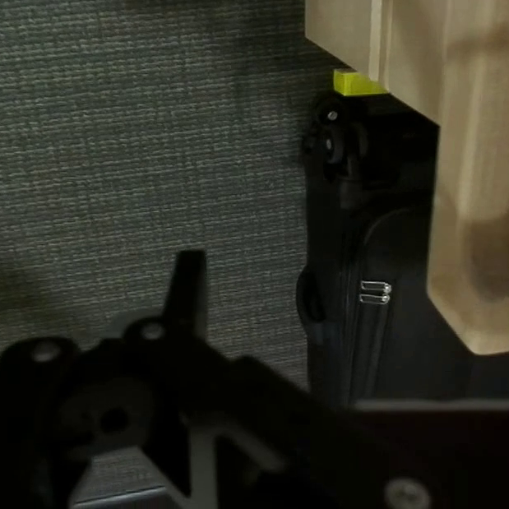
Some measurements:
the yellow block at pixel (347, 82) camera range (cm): 86
